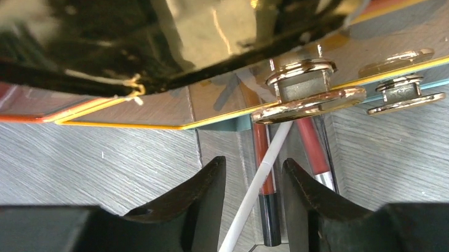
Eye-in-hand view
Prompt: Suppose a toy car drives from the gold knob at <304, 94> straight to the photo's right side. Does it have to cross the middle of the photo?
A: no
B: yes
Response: A

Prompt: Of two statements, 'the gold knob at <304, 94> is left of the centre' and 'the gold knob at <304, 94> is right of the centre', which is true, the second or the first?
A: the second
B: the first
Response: A

